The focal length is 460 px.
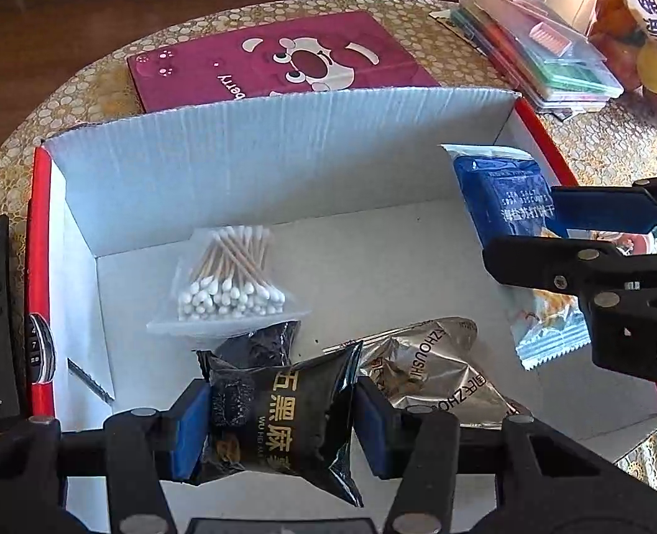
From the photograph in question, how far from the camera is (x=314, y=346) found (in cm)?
27.2

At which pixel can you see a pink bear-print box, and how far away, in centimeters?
(285, 63), 37.6 centimeters

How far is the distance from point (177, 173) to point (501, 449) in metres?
0.213

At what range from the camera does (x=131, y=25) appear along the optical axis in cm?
116.8

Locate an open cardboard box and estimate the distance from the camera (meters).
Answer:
(260,155), 0.250 meters

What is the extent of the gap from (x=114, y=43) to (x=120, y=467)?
1.375m

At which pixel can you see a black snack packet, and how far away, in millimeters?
(285,416), 122 millimeters

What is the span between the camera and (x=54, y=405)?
5.53 inches

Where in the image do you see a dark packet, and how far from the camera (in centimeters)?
(255,345), 23.8 centimeters

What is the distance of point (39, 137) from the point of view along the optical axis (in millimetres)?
321

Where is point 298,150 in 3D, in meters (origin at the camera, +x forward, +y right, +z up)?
(0.256, -0.017, 0.066)

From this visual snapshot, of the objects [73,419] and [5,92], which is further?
[5,92]

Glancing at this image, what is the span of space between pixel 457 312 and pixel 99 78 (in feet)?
1.192

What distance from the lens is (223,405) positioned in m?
0.128

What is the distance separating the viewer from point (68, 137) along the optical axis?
7.52 inches

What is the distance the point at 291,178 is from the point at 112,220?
4.33 inches

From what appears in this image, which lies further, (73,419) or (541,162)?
(541,162)

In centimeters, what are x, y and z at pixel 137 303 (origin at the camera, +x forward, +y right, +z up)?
(26.6, -11.7, -2.2)

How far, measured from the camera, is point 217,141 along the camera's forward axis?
0.757 feet

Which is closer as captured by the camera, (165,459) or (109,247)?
(165,459)

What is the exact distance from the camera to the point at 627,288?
110mm

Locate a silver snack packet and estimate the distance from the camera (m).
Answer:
(434,361), 0.233 m
